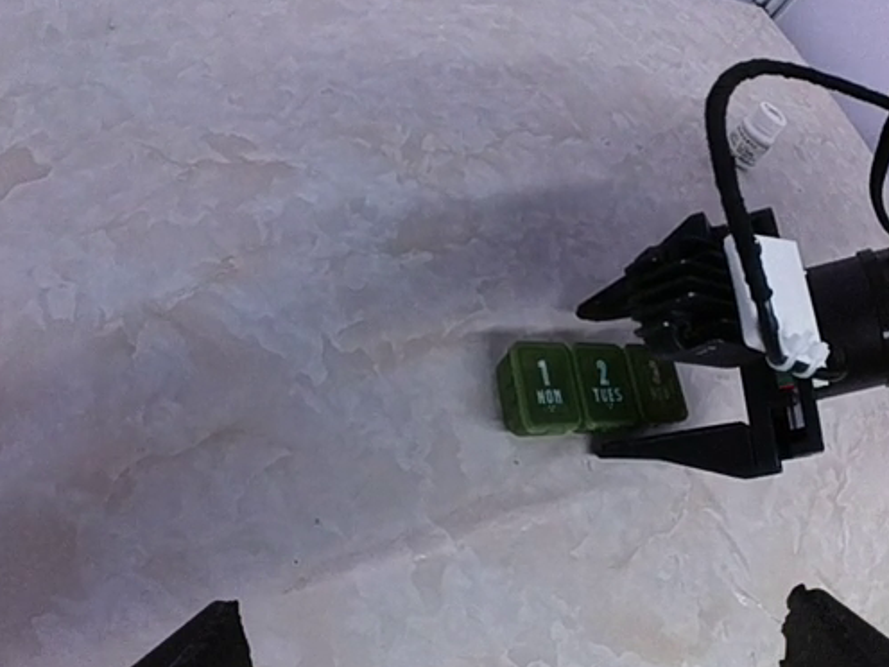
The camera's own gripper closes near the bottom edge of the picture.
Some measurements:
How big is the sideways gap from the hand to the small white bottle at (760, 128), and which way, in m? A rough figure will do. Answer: 0.19 to the right
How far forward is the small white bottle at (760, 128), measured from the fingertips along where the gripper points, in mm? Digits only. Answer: 395
